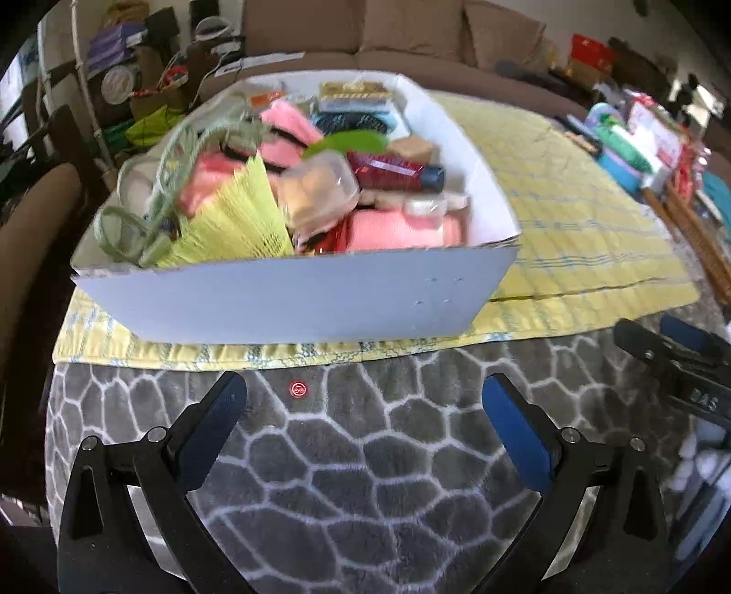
further back: the white cardboard box at 293,297 or the yellow-green fan-like paper at 238,220 - The yellow-green fan-like paper.
the grey patterned blanket at 366,457 vs the red tube at 393,170 nearer - The grey patterned blanket.
depth reading for the yellow checked cloth at 571,192 - 27.0 cm.
sensor-to-spot at pixel 590,347 distance - 14.5 cm.
direct distance the yellow-green fan-like paper at 238,220–the yellow checked cloth at 571,192 - 37.1 cm.
true distance the red tube at 393,170 to the spot at pixel 458,419 - 12.9 cm.
